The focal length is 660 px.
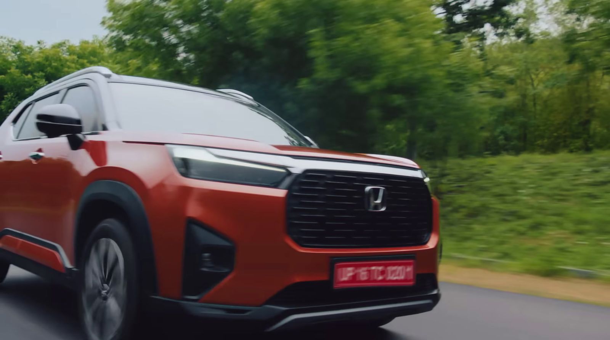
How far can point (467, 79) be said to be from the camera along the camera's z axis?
426 inches

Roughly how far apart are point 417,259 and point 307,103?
7.64m

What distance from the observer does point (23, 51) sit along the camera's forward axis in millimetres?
64938

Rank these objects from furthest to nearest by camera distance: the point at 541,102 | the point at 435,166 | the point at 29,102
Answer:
the point at 541,102 → the point at 435,166 → the point at 29,102

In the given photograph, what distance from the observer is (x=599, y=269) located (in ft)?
24.0

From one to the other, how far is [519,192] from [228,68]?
6.00 meters

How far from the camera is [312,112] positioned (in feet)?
36.2

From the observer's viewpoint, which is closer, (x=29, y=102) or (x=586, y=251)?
(x=29, y=102)

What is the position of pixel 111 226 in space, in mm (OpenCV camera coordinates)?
(-974, 283, 3322)

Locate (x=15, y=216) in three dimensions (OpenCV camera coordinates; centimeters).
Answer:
(-203, 33, 464)

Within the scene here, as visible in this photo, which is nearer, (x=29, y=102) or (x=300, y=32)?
(x=29, y=102)

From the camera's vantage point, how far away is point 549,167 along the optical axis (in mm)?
13336

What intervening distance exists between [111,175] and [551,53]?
2348cm

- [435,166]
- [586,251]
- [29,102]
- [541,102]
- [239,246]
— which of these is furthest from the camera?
[541,102]

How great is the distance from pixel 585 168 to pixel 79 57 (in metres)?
61.2

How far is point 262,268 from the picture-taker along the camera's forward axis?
2.98 metres

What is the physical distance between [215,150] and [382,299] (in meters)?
1.16

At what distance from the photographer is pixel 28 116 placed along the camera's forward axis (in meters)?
5.25

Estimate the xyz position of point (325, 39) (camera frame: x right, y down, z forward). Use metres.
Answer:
(0.31, -2.02, 10.23)

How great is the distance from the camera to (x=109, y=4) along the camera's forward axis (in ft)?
47.0

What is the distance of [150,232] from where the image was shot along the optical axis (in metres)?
3.04

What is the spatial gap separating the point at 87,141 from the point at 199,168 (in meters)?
1.11

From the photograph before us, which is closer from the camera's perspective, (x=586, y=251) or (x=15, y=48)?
(x=586, y=251)
